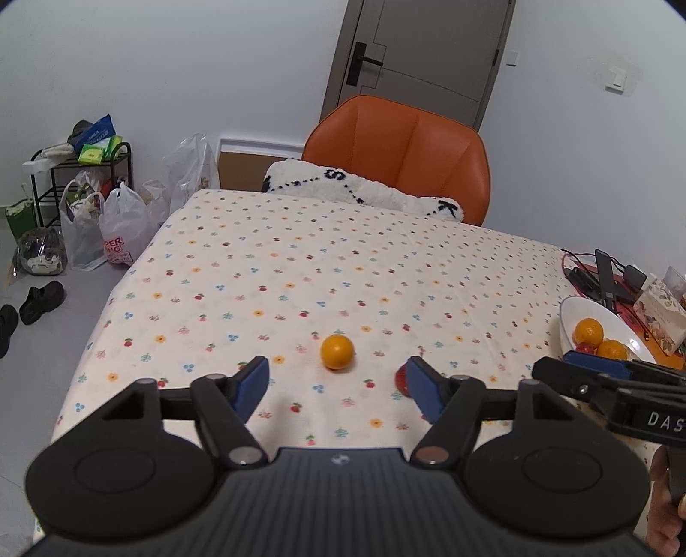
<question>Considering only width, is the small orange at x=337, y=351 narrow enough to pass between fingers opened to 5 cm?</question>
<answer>Yes.</answer>
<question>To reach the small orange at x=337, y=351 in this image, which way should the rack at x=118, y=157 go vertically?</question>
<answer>Down.</answer>
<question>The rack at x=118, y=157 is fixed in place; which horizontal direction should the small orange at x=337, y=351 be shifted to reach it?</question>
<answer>Left.</answer>
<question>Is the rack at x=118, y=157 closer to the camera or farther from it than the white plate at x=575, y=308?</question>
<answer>Farther.</answer>
